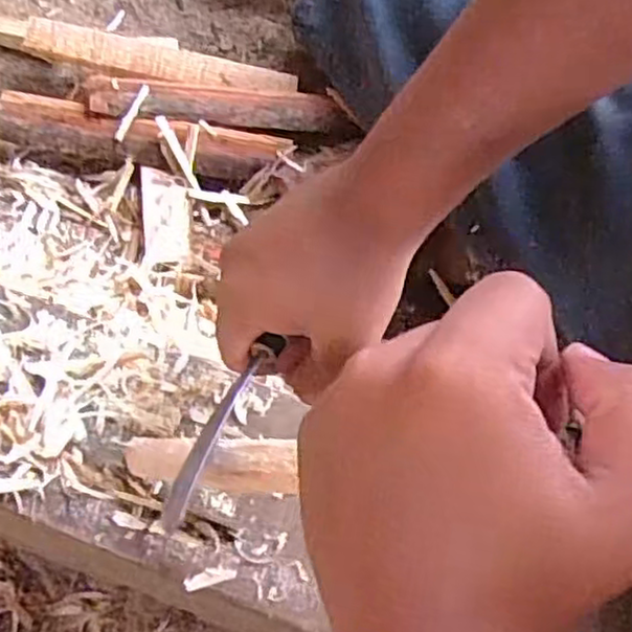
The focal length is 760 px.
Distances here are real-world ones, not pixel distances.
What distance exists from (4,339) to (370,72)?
359 millimetres

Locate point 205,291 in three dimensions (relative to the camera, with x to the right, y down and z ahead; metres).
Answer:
(-0.084, -0.019, 0.575)

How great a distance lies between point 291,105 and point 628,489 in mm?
518

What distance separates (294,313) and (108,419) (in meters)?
0.139

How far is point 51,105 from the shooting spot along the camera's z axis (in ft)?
2.003

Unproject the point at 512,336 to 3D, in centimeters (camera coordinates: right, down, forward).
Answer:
(5.2, 0.5, 20.3)

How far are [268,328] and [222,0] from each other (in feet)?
1.610

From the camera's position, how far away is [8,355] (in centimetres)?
43.2

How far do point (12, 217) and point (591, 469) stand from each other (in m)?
0.521

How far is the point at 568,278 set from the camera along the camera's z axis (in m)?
0.471

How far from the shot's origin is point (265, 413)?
1.440 feet

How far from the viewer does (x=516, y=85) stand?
0.306m

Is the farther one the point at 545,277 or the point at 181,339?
the point at 181,339

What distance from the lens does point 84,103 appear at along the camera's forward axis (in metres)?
0.610

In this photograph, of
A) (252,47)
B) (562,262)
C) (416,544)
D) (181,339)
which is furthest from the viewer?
(252,47)

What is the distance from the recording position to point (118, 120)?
61.2 centimetres

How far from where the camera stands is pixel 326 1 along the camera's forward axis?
0.635 meters

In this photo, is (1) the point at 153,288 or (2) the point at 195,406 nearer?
(2) the point at 195,406

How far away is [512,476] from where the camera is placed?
0.192 m

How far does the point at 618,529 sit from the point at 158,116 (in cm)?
51.1

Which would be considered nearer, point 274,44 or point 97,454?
point 97,454

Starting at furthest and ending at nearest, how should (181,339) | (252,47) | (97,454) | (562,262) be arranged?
(252,47) → (181,339) → (562,262) → (97,454)

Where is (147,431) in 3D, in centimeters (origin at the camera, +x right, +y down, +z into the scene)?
(-9.4, 6.4, 42.1)
